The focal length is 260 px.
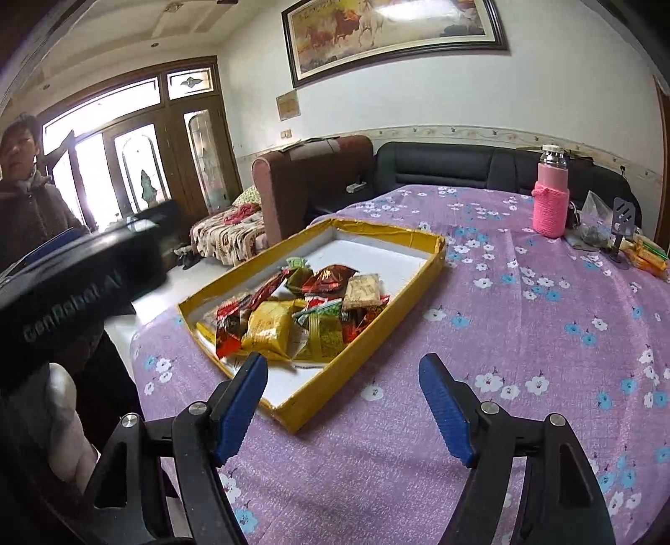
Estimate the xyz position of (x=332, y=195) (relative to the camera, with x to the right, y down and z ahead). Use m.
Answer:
(-0.064, -0.605, 1.619)

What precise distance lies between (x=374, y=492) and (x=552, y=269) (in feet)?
1.264

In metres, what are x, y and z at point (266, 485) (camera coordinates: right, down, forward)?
(-0.054, 0.140, 0.138)

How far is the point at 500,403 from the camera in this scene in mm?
170

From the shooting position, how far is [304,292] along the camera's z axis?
31.4 centimetres

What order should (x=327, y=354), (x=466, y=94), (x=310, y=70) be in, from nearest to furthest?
(x=327, y=354) → (x=466, y=94) → (x=310, y=70)

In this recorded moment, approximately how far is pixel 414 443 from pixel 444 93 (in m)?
1.934

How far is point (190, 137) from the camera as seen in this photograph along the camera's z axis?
2.372 m

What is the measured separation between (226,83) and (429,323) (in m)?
3.777

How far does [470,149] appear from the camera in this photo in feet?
4.178

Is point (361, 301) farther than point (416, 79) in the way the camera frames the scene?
No

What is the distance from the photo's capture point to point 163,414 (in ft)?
0.619

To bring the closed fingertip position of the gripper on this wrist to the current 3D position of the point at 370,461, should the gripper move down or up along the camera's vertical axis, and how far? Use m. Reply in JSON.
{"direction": "down", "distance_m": 0.086}

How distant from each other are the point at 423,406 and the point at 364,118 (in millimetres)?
2150

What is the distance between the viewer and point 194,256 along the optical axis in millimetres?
2598

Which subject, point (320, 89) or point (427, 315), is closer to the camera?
point (427, 315)

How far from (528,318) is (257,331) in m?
0.297

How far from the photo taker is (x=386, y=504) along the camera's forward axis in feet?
0.400

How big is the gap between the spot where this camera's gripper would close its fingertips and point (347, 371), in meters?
0.088

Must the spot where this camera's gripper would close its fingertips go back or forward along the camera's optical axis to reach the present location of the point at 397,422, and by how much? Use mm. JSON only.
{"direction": "forward", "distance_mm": 48}

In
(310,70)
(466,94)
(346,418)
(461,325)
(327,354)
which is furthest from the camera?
(310,70)

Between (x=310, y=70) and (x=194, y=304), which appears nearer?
(x=194, y=304)

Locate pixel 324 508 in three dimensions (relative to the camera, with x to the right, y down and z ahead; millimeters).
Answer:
(-12, 145, 123)

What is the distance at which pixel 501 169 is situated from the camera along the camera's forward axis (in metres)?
1.150

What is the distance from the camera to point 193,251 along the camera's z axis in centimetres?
256.9

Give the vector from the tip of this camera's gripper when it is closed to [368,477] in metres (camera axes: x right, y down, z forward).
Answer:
(0.017, 0.094, 0.013)

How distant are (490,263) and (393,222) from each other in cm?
22.4
